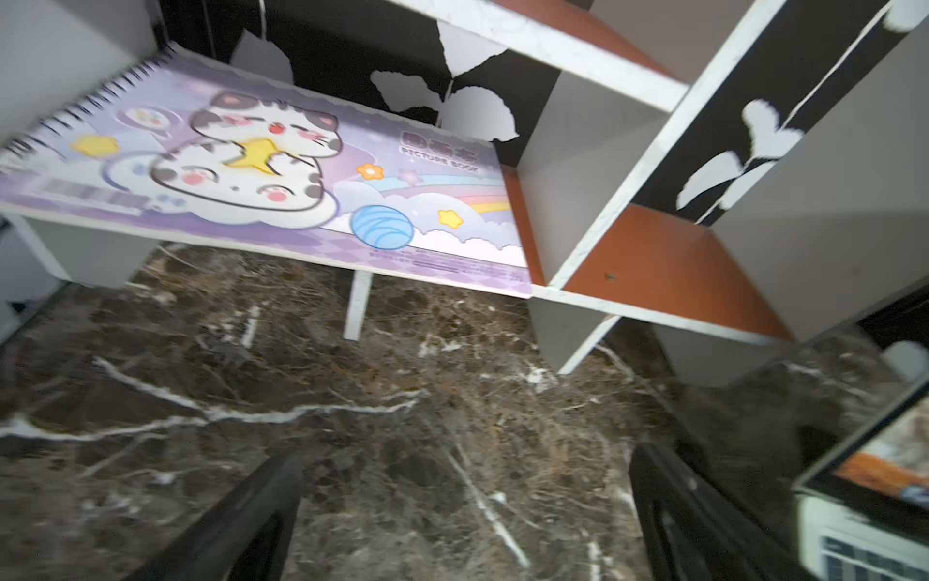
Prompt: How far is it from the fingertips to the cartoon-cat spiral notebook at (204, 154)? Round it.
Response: approximately 0.22 m

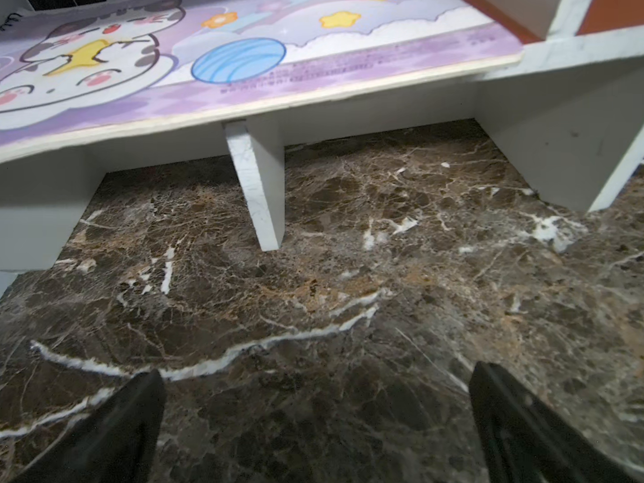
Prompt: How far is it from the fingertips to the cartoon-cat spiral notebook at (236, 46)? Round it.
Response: approximately 0.13 m

